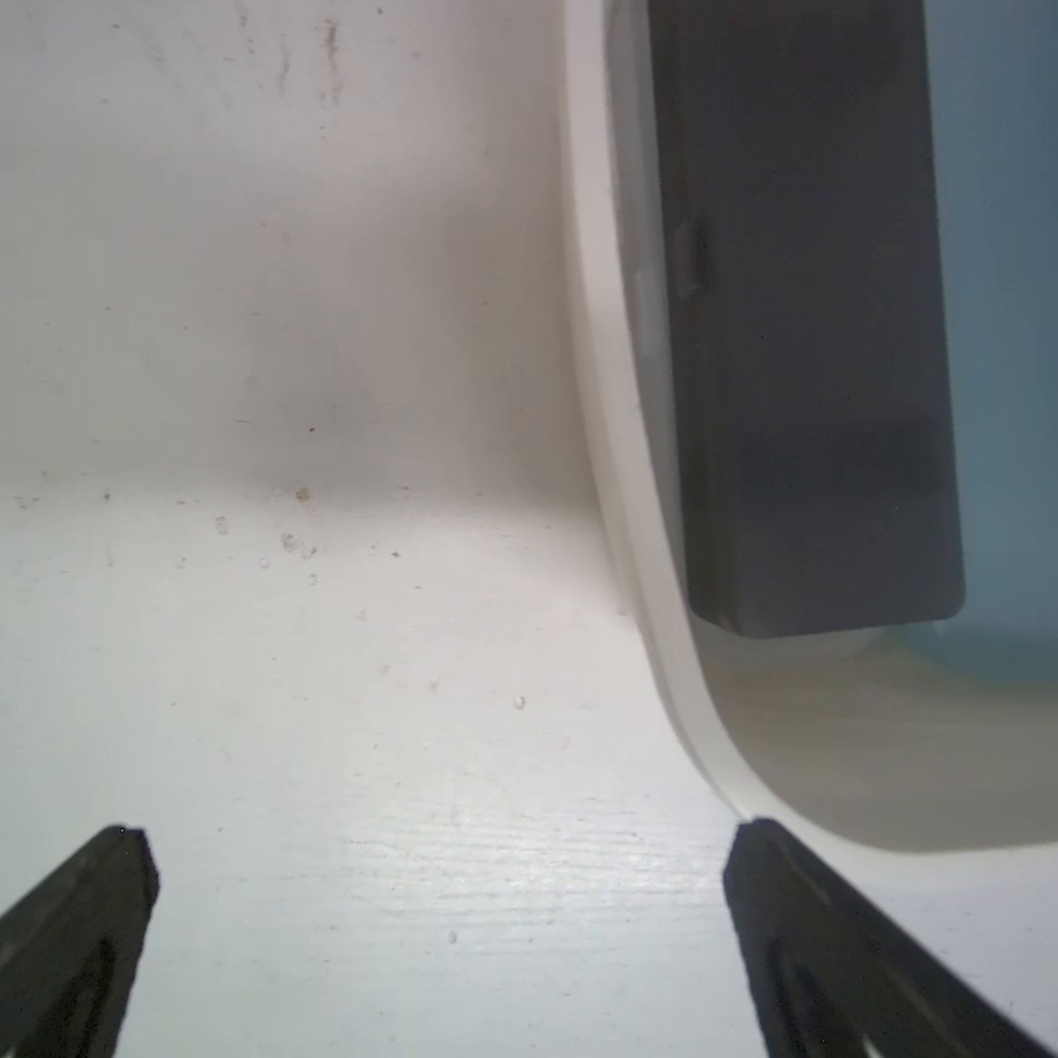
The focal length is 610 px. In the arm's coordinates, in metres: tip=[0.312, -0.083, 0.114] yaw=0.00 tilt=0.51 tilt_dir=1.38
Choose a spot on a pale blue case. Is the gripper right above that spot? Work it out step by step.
Pale blue case: at (1044, 53)
Going straight down, the gripper lands at: (411, 677)
Gap right in the picture ≈ 0.184 m
Gap up in the picture ≈ 0.177 m
Picture right, in the arm's axes = (cos(yaw), sin(yaw)) = (cos(0.00), sin(0.00)) = (1.000, 0.000)
Picture up, in the arm's axes = (-sin(yaw), cos(yaw)) = (0.000, 1.000)
Move = gap right * picture right + gap up * picture up = 0.184 * (1.000, 0.000) + 0.177 * (0.000, 1.000) = (0.184, 0.177) m
Goal = tip + move = (0.312, -0.083) + (0.184, 0.177) = (0.496, 0.094) m
Length of the move = sqrt(0.184^2 + 0.177^2) = 0.255 m
Lined up (within 0.02 m)? 0.255 >= 0.02, so no
